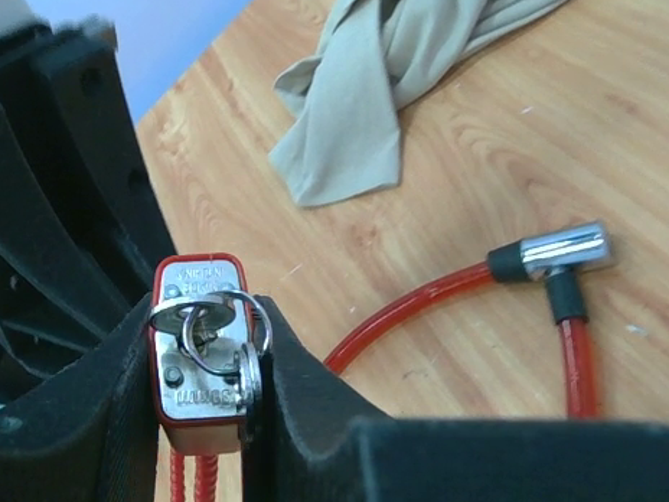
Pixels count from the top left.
1. What's the camera's distance to the surface at (613, 439)?
3.7 cm
2. What's the camera's distance to the surface at (191, 355)?
11.1 cm
3. What's the camera's distance to the surface at (542, 126)?
41.8 cm
